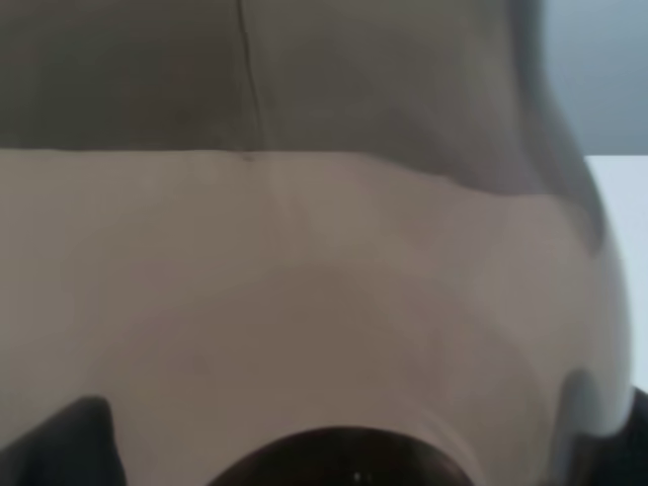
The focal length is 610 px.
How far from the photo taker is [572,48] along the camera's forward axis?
37.0 centimetres

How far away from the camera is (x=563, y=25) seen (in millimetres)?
369

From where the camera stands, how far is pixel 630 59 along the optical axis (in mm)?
369
